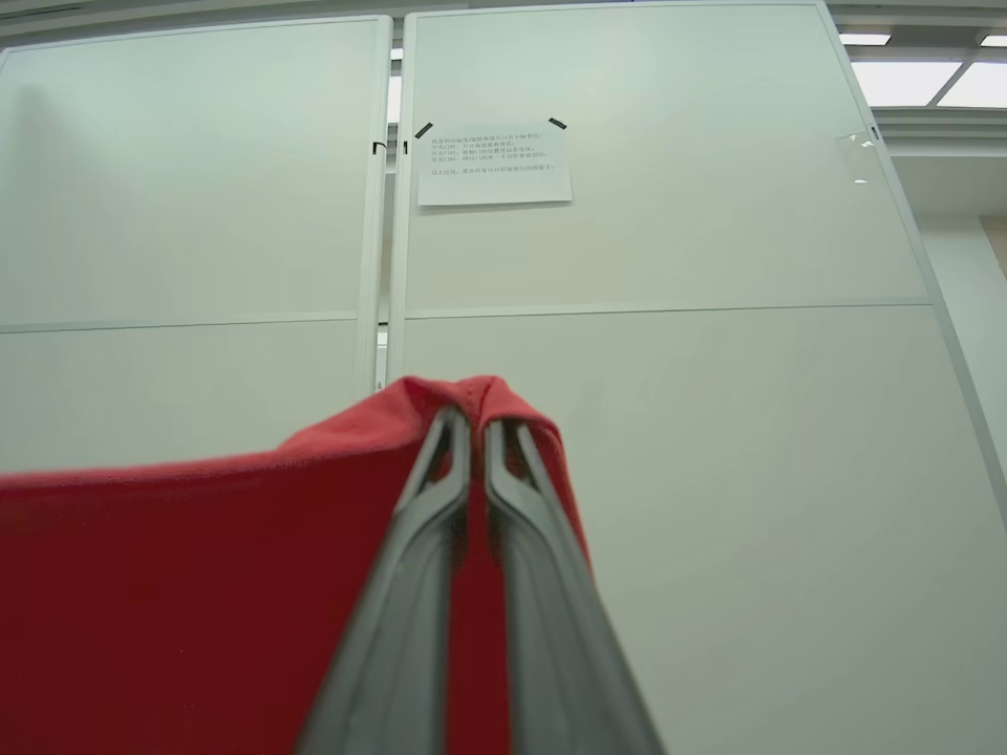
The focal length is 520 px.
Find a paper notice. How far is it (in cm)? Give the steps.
Pixel: (493, 167)
Endpoints: (418, 164), (567, 162)
Size in the image = √((567 − 418)² + (164 − 162)²) = 149 px
Real size ≈ 30.8 cm
Distance = focal length × real size / size in the image = 520 × 30.8 / 149 = 107.5 cm
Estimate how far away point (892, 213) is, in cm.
97.7
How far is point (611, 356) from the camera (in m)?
0.91
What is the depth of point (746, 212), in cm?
99.8
